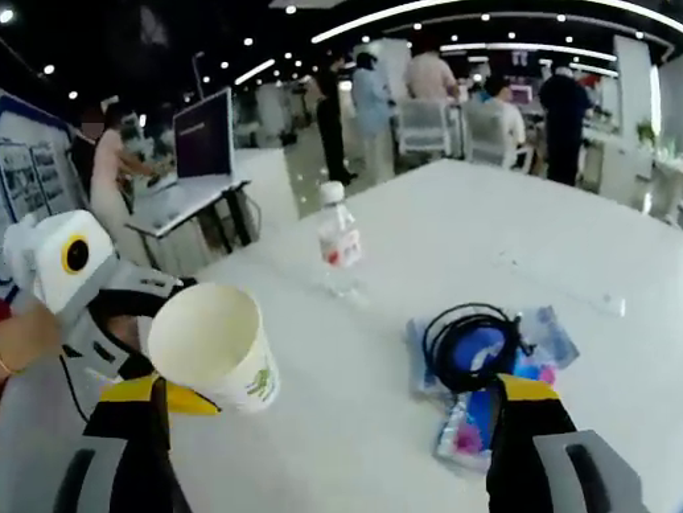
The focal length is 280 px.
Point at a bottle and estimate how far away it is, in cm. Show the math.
Position in the image: (337, 230)
Edges: (320, 240), (358, 236)
Span in pixels = √((358 - 320)² + (240 - 236)²) = 38 px
Actual span ≈ 5.3 cm
Distance from the camera = focal length · actual span / span in pixels = 280 · 5.3 / 38 = 39.1 cm
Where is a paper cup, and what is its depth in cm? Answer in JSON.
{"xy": [208, 344], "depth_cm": 13.9}
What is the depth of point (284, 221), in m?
2.192
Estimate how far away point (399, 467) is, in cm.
20.4
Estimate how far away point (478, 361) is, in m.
0.267
